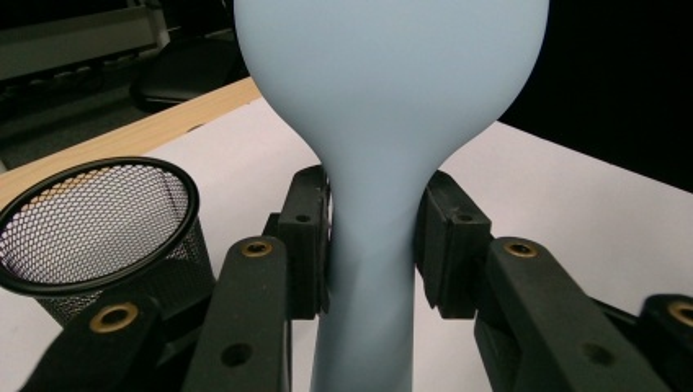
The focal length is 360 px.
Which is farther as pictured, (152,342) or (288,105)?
(288,105)

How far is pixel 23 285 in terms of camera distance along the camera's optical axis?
137 millimetres

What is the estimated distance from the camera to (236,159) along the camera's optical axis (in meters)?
0.357

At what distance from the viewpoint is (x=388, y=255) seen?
0.312ft

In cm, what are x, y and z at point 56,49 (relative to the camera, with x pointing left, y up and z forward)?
(105.9, 53.5, 128.9)

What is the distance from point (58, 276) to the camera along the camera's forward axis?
0.186m

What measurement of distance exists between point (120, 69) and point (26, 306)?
78.34 inches

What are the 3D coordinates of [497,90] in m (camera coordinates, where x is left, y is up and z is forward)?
(-0.037, 0.025, 0.084)

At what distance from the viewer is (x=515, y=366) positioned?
0.211 feet

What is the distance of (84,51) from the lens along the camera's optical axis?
1.355 metres

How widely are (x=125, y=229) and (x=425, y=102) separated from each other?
211mm

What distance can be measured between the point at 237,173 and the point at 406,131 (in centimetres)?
28.2

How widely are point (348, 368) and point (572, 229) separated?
30.2 cm

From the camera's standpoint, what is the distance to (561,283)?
0.063 meters

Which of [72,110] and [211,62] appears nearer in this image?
[211,62]

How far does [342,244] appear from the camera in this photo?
0.097 metres

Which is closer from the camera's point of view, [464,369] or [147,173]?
[147,173]
